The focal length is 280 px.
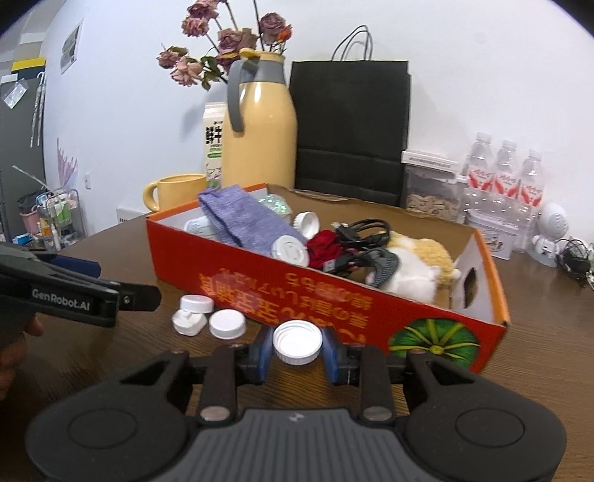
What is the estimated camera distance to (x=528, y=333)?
0.728ft

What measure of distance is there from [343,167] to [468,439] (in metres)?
0.53

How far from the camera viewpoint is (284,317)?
8.08 inches

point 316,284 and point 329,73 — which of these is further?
point 329,73

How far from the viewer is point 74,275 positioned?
118 mm

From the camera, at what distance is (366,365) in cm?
8.2

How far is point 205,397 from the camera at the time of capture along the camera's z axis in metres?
0.06

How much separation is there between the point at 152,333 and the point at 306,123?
1.613 ft

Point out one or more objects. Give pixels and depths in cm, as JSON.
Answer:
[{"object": "purple cloth", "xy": [245, 219], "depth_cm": 25.3}, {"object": "white bottle cap", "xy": [297, 341], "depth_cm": 13.1}, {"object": "orange cardboard box", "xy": [334, 297], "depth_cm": 17.4}]

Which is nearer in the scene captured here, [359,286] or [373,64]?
[359,286]

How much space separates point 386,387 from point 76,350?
24.3cm

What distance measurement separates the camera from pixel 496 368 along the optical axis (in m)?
0.18

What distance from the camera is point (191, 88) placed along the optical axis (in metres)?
0.71

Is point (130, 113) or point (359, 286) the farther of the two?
point (130, 113)

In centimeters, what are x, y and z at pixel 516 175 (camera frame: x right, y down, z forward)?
(45.5, -19.2, 41.4)

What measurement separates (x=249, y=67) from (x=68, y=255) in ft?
1.39

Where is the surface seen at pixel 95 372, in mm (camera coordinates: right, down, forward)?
(-156, 81, 159)

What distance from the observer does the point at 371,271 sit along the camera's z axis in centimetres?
23.3
